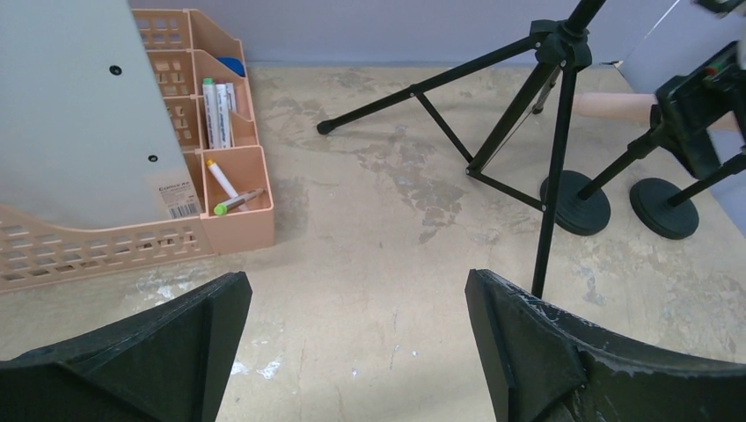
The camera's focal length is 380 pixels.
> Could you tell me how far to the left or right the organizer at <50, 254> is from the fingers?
Estimate: 293 millimeters to the left.
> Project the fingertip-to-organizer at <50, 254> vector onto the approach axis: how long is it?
Roughly 123 millimeters.
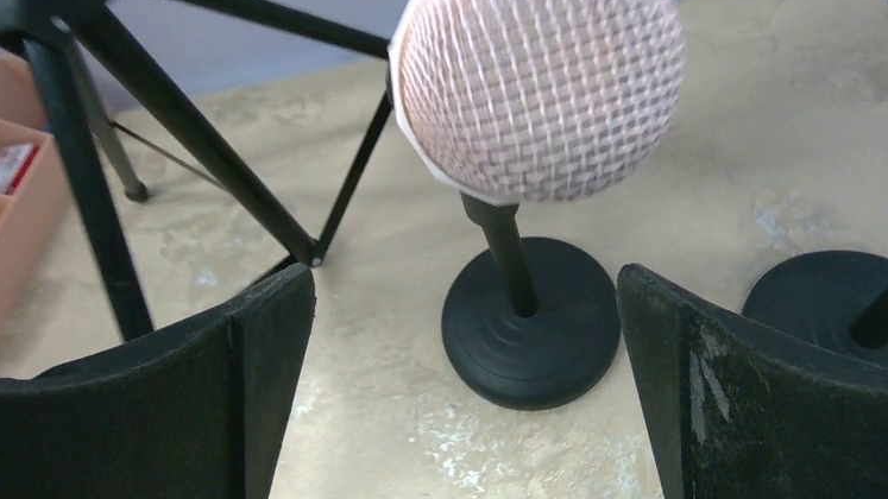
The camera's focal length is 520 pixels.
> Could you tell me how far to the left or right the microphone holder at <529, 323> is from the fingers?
Estimate: 37 millimeters to the right.
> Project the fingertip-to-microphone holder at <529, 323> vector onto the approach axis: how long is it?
Roughly 64 millimeters.
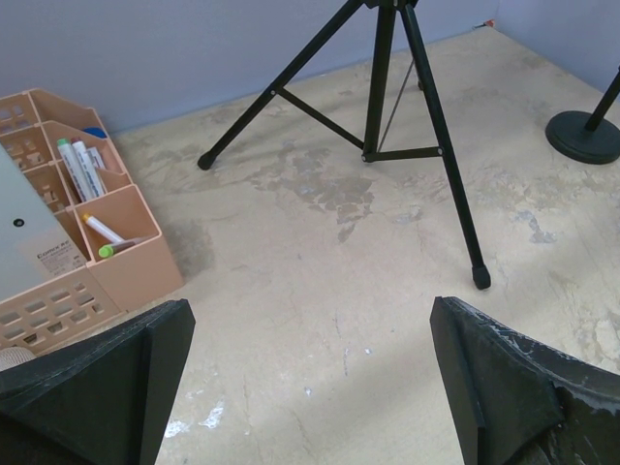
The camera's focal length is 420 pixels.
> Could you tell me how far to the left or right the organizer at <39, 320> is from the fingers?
Estimate: 261 millimeters to the left.
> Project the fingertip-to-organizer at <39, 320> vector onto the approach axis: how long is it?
Roughly 116 millimeters.
